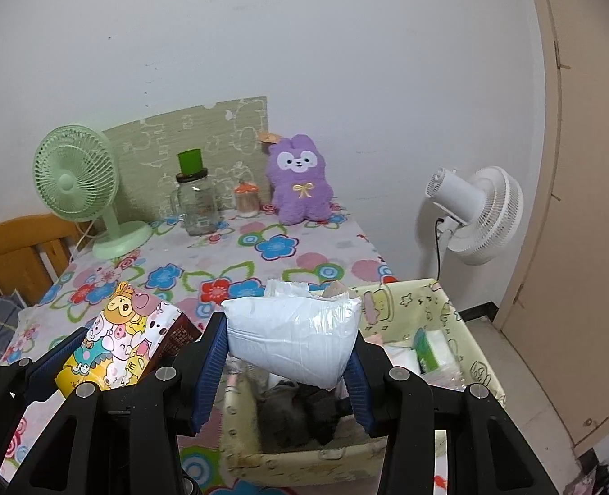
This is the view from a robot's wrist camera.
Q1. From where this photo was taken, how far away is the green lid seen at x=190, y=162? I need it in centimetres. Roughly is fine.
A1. 53 centimetres

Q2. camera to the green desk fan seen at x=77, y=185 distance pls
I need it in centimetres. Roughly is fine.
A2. 40 centimetres

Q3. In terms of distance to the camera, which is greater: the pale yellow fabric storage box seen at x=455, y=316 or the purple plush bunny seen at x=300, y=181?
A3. The purple plush bunny

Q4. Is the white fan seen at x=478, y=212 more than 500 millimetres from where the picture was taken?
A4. Yep

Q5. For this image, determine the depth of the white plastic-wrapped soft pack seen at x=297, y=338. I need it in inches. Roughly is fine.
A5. 4 inches

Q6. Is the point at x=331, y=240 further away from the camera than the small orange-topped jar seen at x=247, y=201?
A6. Nope

